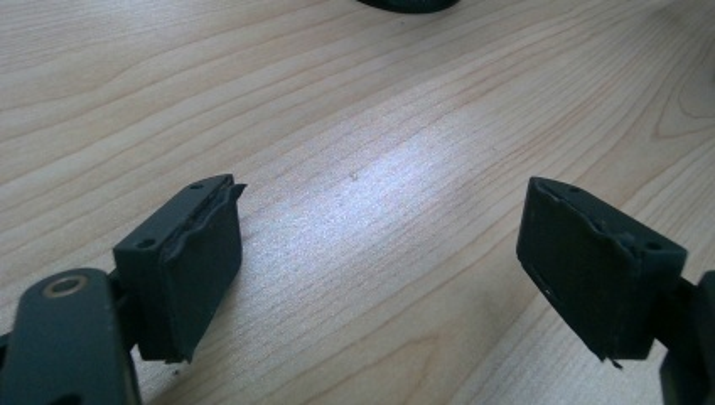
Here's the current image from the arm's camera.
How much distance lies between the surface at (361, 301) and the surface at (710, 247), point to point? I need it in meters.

0.136 meters.

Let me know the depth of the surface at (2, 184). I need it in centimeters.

9.9 centimeters.

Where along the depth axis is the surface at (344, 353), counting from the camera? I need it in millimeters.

97 millimeters.

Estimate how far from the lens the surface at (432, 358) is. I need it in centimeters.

10.0 centimeters.

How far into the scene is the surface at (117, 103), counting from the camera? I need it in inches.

4.6 inches.

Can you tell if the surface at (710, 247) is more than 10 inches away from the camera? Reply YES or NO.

NO.

